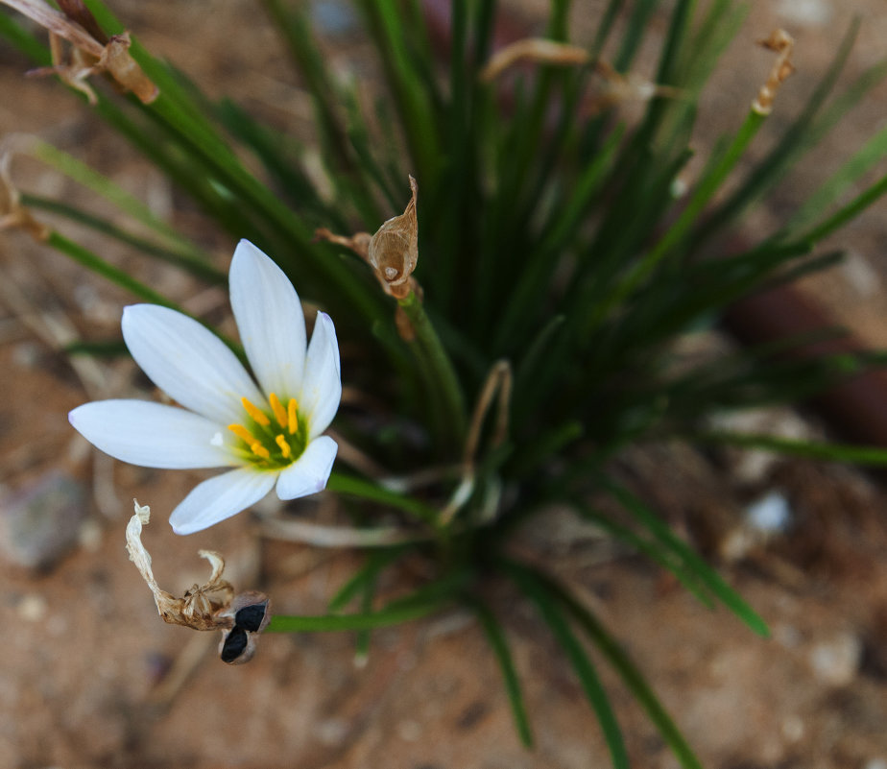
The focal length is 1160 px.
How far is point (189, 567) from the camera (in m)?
0.307
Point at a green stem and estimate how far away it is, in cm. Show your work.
Location: (683, 218)
Endpoints: (589, 329), (764, 116)
Span in the image = sqrt((764 - 589)^2 + (329 - 116)^2) = 276 px
Real span: about 5.7 cm
Depth = focal length * real span / span in the image = 1160 * 5.7 / 276 = 24.0 cm
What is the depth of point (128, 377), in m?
0.333
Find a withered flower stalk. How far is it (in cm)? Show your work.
Location: (578, 57)
Endpoints: (497, 51), (680, 95)
Span in the image = sqrt((680 - 497)^2 + (95 - 51)^2) = 188 px
Real span: about 4.3 cm
Depth = focal length * real span / span in the image = 1160 * 4.3 / 188 = 26.5 cm
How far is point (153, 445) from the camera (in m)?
0.206
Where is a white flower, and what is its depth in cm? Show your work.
Location: (229, 398)
Endpoints: (140, 465), (322, 312)
Span in the image = sqrt((322 - 140)^2 + (465 - 312)^2) = 238 px
Real span: about 4.3 cm
Depth = focal length * real span / span in the image = 1160 * 4.3 / 238 = 21.0 cm
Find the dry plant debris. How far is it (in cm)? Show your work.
Location: (203, 598)
Endpoints: (127, 535), (253, 640)
Span in the image = sqrt((253 - 127)^2 + (640 - 535)^2) = 164 px
Real span: about 2.7 cm
Depth = focal length * real span / span in the image = 1160 * 2.7 / 164 = 19.1 cm
